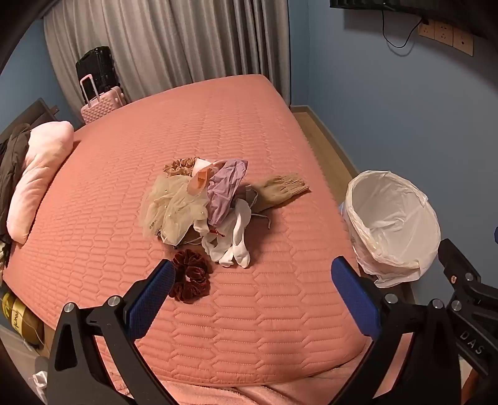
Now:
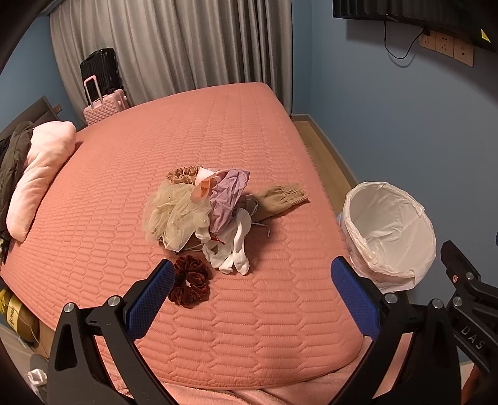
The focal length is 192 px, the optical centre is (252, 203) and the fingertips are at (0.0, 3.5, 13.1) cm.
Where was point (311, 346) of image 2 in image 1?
[315, 341]
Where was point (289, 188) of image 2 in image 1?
[289, 178]
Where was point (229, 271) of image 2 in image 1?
[229, 265]
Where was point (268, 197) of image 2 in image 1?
[267, 188]
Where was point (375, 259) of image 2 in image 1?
[379, 249]
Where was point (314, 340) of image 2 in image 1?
[318, 334]
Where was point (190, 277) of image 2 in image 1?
[190, 272]
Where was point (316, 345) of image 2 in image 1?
[320, 339]
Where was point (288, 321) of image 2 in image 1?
[291, 315]
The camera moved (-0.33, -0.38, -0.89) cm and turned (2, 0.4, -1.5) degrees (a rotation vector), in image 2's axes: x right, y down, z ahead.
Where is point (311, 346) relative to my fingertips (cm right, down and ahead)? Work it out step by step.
Same point in image 1: (315, 341)
Lens distortion: too large to triangulate
Estimated depth: about 19.7 cm
Right of the camera: about 7.9 cm
Down from the camera: about 19.3 cm
From the fingertips = (right, down, depth) - fingertips = (7.9, 19.3, 19.7) - (0.0, 3.5, 13.1) = (7.9, 15.8, 6.6) cm
Would closing now pinch that exact spot? no
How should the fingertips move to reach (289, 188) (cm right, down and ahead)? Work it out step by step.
Same point in image 1: (289, 178)
Lens distortion: small
Without the rotation = (289, 178) rotated by (-2, -0.4, 1.5) degrees = (288, 186)
Shift in y = 186 - 188 = -2 px, too small to triangulate
Estimated depth: about 36.3 cm
Right of the camera = (x - centre x) * depth / focal length = (289 - 252) * 36.3 / 192 = 7.0 cm
Down from the camera = (y - centre y) * depth / focal length = (188 - 203) * 36.3 / 192 = -2.8 cm
From the fingertips = (right, down, depth) - fingertips = (7.0, -2.8, 36.3) - (0.0, 3.5, 13.1) = (7.0, -6.3, 23.2) cm
Would closing now pinch that exact spot? no
